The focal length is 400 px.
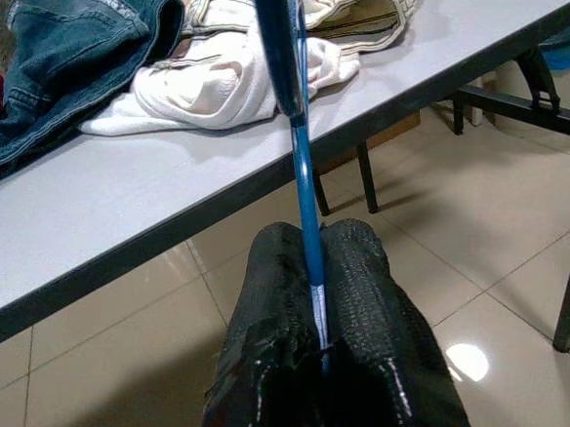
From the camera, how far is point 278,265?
0.074 meters

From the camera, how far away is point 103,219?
0.198 metres

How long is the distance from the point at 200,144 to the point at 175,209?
52 mm

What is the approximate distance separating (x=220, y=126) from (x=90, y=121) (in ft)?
0.419

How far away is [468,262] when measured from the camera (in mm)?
989

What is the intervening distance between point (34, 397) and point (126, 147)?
113.8 centimetres

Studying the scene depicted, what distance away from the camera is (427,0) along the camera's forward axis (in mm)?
305

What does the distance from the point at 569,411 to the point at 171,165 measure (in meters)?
0.862

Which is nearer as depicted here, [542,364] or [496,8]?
[496,8]

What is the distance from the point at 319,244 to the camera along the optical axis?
0.267ft

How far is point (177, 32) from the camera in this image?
0.320 metres

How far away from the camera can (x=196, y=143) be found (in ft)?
0.747

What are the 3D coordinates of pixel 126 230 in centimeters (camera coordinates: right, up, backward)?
(-7.5, -0.8, -18.7)

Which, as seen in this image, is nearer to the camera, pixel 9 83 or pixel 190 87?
pixel 190 87

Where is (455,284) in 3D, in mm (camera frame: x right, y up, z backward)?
(415, -172, -954)

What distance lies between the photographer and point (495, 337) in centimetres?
83.9
